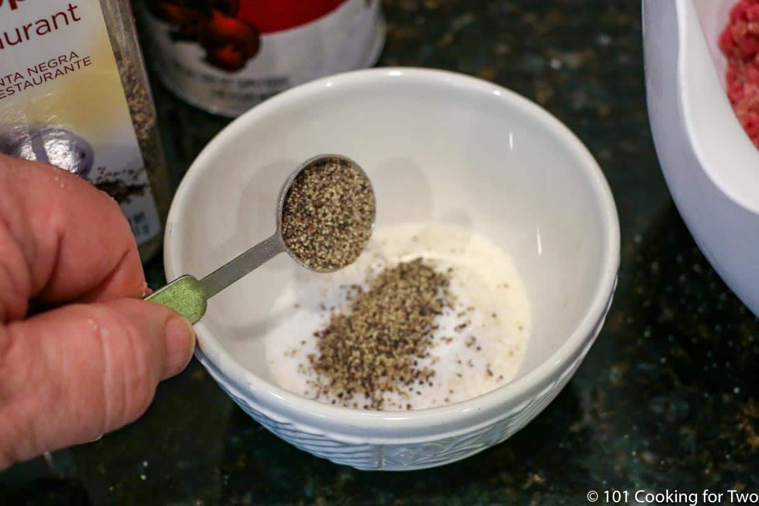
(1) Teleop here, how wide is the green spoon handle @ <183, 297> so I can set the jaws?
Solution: 1.3 cm.
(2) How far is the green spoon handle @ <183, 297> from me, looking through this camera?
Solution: 30.9 cm.
